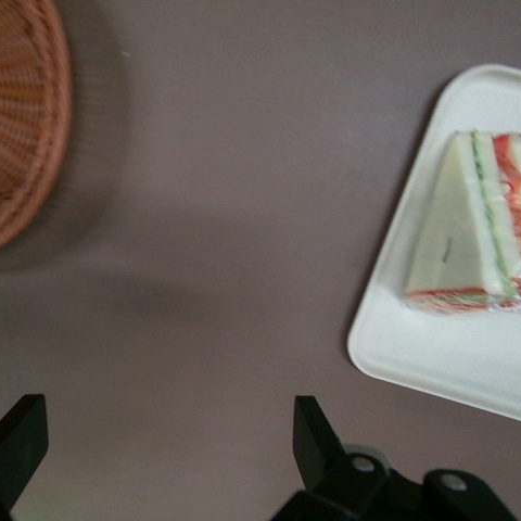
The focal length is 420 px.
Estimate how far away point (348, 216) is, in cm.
35.3
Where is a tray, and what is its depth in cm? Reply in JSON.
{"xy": [485, 360], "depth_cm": 36.4}
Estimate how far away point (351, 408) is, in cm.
39.5
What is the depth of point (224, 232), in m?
0.370
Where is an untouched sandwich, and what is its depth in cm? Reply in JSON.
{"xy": [480, 259], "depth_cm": 27.6}
